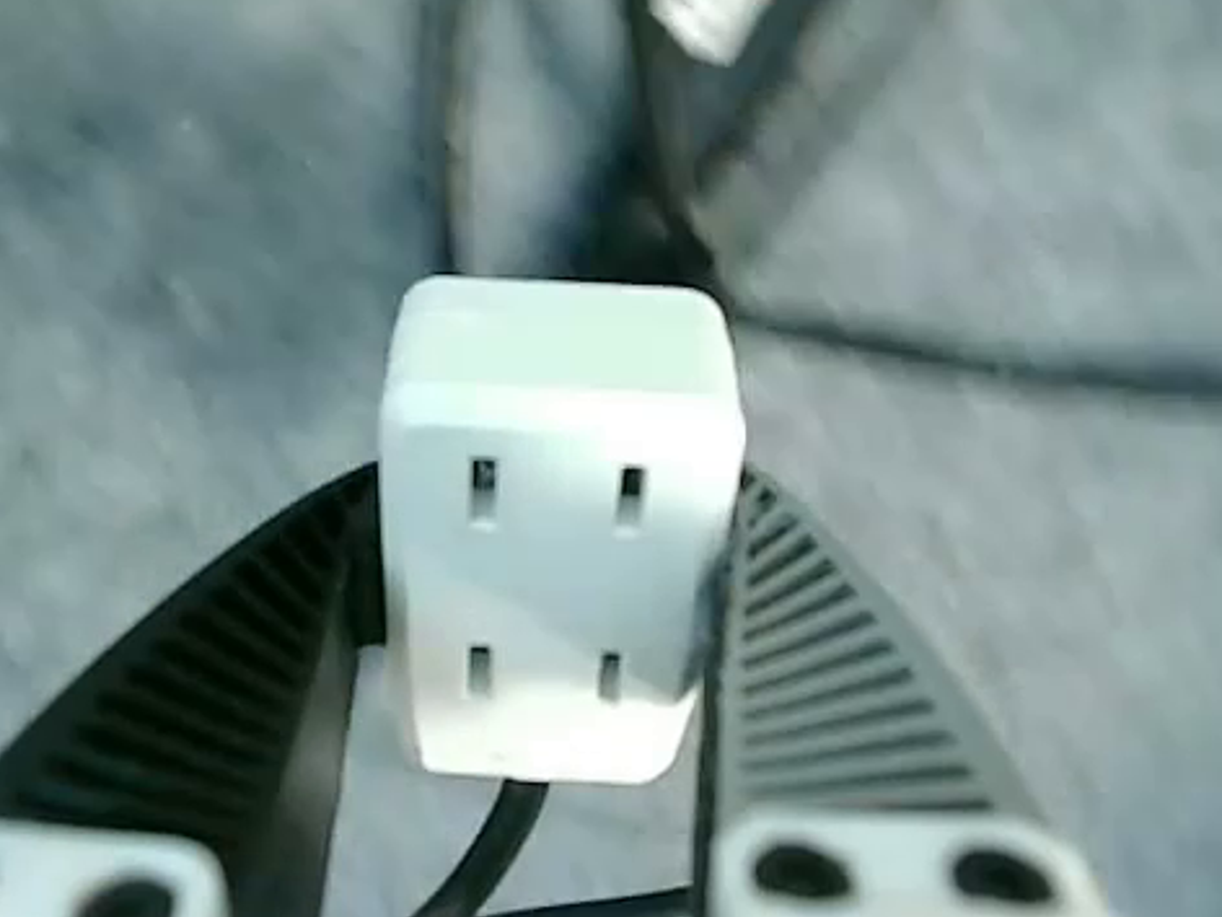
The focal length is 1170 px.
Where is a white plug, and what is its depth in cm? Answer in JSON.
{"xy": [565, 426], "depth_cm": 11.0}
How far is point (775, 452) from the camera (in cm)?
18.6
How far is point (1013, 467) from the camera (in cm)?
18.4
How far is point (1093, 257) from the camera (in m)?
0.170
